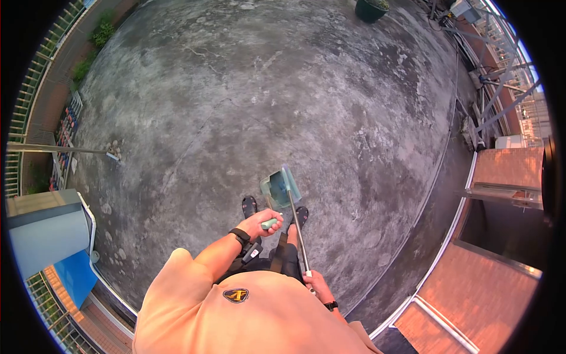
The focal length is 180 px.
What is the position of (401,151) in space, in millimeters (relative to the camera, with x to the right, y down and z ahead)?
(1025, -239, 1262)

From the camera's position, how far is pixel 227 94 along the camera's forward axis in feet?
3.815

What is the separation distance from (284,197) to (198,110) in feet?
2.893

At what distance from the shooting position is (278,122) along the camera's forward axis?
121.0 centimetres

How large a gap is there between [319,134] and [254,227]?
0.944 metres

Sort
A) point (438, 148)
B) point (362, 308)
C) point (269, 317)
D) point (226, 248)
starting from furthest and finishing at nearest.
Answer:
1. point (362, 308)
2. point (438, 148)
3. point (226, 248)
4. point (269, 317)

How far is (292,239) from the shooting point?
0.971 meters

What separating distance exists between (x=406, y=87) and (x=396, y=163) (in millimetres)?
745

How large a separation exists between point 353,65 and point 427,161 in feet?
3.588

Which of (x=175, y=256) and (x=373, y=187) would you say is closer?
(x=175, y=256)

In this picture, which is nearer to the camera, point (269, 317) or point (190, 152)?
point (269, 317)

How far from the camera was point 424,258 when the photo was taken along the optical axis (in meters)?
1.343

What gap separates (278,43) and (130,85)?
1401 mm

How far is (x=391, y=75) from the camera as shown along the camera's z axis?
1.194m

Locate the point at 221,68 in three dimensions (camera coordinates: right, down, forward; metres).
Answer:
(-0.451, -0.859, 1.143)

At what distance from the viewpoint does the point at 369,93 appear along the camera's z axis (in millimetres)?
1227

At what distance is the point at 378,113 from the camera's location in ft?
4.051

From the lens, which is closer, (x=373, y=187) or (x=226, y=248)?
(x=226, y=248)

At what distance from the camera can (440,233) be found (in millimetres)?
1334

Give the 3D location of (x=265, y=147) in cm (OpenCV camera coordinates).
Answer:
(-10.0, -22.3, 121.4)

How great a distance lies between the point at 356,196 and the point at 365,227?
0.275 metres

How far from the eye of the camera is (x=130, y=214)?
3.696ft

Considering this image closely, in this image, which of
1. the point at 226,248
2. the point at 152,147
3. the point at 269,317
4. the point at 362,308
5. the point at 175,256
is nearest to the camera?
the point at 269,317
